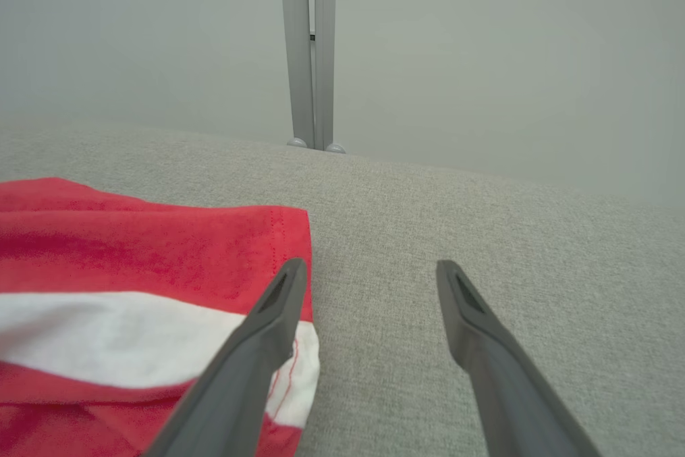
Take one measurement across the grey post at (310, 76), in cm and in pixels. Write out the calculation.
Real size ≈ 7.7 cm
Opposite edges: (288, 77), (333, 75)
Size in pixels = √((333 − 288)² + (77 − 75)²) = 45 px
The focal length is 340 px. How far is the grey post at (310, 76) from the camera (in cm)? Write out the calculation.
Depth = focal length × real size ÷ size in pixels = 340 × 7.7 ÷ 45 = 58.2 cm
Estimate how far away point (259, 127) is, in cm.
61.6
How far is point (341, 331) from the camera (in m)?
0.157
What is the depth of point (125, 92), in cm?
61.4
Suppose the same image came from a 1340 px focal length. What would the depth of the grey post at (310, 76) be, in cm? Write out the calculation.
Depth = focal length × real size ÷ size in pixels = 1340 × 7.7 ÷ 45 = 229.3 cm
